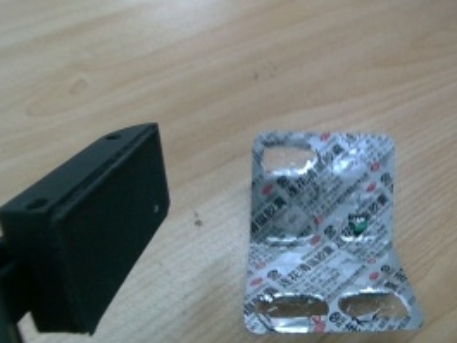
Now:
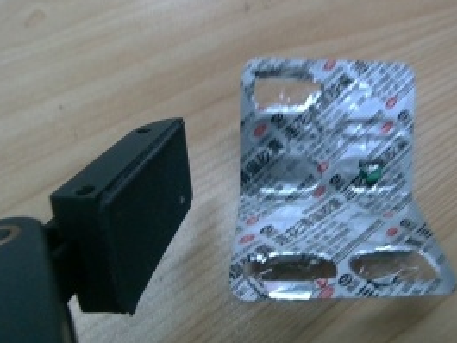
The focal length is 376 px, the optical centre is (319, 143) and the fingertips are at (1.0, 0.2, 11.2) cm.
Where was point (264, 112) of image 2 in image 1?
[271, 175]
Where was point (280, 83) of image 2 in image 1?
[284, 151]
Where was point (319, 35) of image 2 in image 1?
[317, 101]
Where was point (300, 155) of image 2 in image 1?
[300, 210]
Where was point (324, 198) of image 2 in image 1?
[319, 245]
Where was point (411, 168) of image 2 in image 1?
[392, 219]
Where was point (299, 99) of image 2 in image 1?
[299, 164]
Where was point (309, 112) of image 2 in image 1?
[308, 175]
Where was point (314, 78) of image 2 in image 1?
[312, 147]
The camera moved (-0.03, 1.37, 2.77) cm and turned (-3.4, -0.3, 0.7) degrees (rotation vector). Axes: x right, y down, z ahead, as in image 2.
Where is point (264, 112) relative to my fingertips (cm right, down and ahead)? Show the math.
Same point in image 1: (271, 175)
Lens distortion: small
Without the rotation = (271, 175) rotated by (3.4, 0.3, -0.7) degrees = (273, 153)
Shift in y = 153 − 112 = 41 px
Pixels from centre = 153 − 143 = 10 px
Depth = (focal length × move down − pixels from centre × move ahead) / shift = (376 × 1.37 − 10 × 2.77) / 41 = (515.12 − 27.7) / 41 = 487.42 / 41 = 11.9 cm
Right of the camera = (x − centre x) × depth / focal length = (264 − 319) × 11.9 / 376 = -1.7 cm
Down from the camera = (y − centre y) × depth / focal length = (112 − 143) × 11.9 / 376 = -1.0 cm
From the fingertips = (right, down, depth) − fingertips = (-1.7, -1.0, 11.9) − (1.0, 0.2, 11.2) = (-2.7, -1.2, 0.7) cm
Between the fingers? maybe
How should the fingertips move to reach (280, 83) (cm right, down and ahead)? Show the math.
Same point in image 1: (284, 151)
Lens distortion: small
Without the rotation = (284, 151) rotated by (3.4, 0.3, -0.7) degrees = (286, 129)
Shift in y = 129 − 83 = 46 px
Pixels from centre = 129 − 143 = -14 px
Depth = (focal length × move down − pixels from centre × move ahead) / shift = (376 × 1.37 − (-14) × 2.77) / 46 = (515.12 − (-38.78)) / 46 = 553.9 / 46 = 12.0 cm
Right of the camera = (x − centre x) × depth / focal length = (280 − 319) × 12.0 / 376 = -1.2 cm
Down from the camera = (y − centre y) × depth / focal length = (83 − 143) × 12.0 / 376 = -1.9 cm
From the fingertips = (right, down, depth) − fingertips = (-1.2, -1.9, 12.0) − (1.0, 0.2, 11.2) = (-2.2, -2.1, 0.8) cm
Between the fingers? maybe
